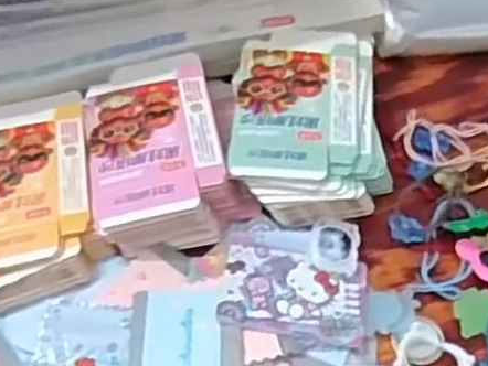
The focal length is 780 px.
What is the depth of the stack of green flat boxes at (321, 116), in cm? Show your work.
Edge pixels: (310, 30), (310, 224)
Actual size: about 13.8 cm
Apparent size = 224 - 30 = 194 px
Depth = focal length * actual size / apparent size = 780 * 13.8 / 194 = 55.5 cm
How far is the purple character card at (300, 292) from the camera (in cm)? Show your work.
Edge pixels: (216, 307), (364, 307)
Actual size: about 9.2 cm
Apparent size = 364 - 216 = 148 px
Depth = focal length * actual size / apparent size = 780 * 9.2 / 148 = 48.5 cm
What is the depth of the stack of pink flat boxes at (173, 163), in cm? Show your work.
Edge pixels: (181, 54), (181, 249)
Actual size: about 13.5 cm
Apparent size = 249 - 54 = 195 px
Depth = focal length * actual size / apparent size = 780 * 13.5 / 195 = 54.0 cm
